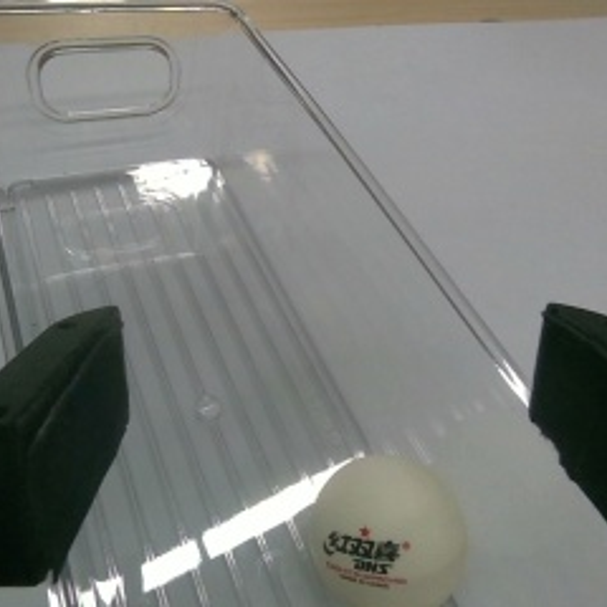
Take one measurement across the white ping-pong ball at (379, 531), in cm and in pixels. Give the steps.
Actual size ≈ 4.0 cm
Endpoints: (304, 531), (466, 531)
Size in the image = 466 - 304 = 162 px
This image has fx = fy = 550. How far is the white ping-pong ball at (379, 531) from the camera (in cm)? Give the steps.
Depth = focal length · actual size / size in the image = 550 · 4.0 / 162 = 13.6 cm
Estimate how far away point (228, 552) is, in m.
0.158
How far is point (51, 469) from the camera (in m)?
0.070
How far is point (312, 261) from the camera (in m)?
0.234
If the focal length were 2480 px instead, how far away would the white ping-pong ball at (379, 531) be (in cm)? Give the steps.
Depth = focal length · actual size / size in the image = 2480 · 4.0 / 162 = 61.2 cm
